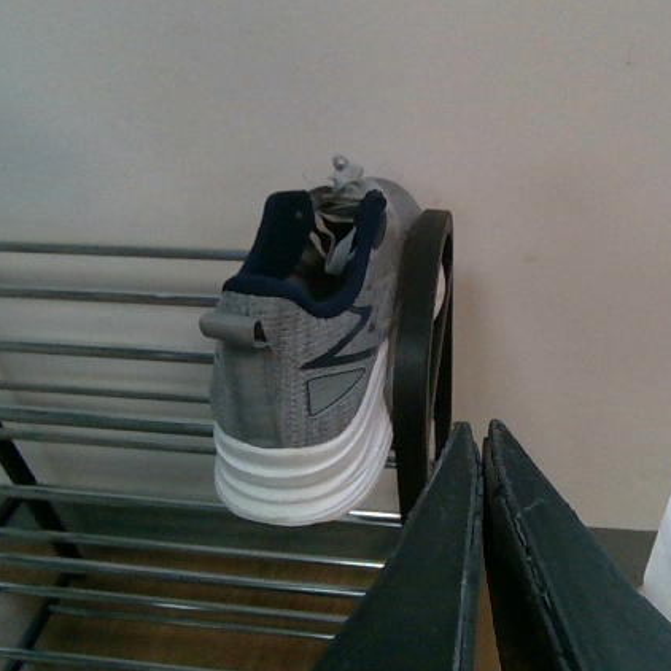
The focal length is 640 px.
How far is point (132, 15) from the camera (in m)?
0.442
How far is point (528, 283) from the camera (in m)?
0.534
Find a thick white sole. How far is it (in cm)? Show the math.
Position in the image: (275, 485)
Opposite edges: (222, 498), (389, 416)
Span in the image = √((389 - 222)² + (498 - 416)²) = 186 px
Actual span ≈ 8.8 cm
Distance from the camera = focal length · actual span / span in the image = 640 · 8.8 / 186 = 30.3 cm
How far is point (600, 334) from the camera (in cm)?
55.8
